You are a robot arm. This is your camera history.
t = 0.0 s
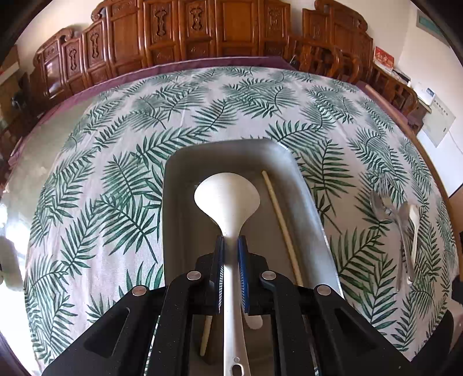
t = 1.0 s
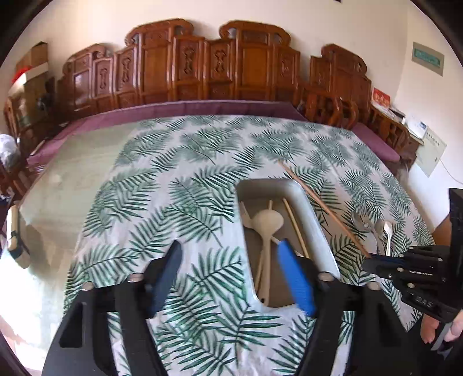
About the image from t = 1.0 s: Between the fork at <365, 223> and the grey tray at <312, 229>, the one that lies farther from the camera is the fork.
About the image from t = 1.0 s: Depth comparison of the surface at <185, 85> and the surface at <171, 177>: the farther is the surface at <185, 85>.
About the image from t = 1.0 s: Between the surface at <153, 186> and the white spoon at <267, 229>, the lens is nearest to the white spoon at <267, 229>.
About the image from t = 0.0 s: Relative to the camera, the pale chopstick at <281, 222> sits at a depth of 181 millimetres.
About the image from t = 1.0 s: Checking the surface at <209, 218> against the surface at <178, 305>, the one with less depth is the surface at <178, 305>.
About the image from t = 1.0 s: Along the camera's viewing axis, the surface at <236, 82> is 1067 millimetres out.
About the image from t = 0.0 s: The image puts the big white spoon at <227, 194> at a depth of 129 millimetres.
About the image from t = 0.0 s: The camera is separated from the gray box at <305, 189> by 146 millimetres.
